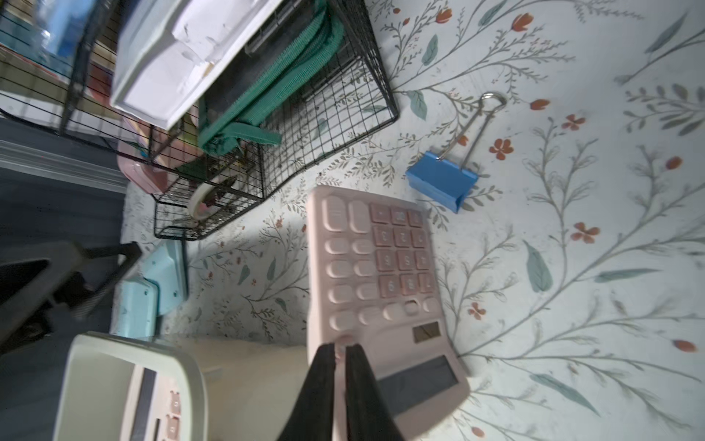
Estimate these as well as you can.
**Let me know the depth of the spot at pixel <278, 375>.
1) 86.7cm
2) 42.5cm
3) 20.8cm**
3)

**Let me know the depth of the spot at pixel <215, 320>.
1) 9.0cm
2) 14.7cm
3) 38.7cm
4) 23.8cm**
3)

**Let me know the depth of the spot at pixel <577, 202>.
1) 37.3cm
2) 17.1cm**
2)

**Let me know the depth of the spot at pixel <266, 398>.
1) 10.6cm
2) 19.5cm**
2)

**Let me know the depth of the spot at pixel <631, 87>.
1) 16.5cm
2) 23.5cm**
1)

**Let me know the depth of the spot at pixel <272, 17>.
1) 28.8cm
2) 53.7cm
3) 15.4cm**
3)

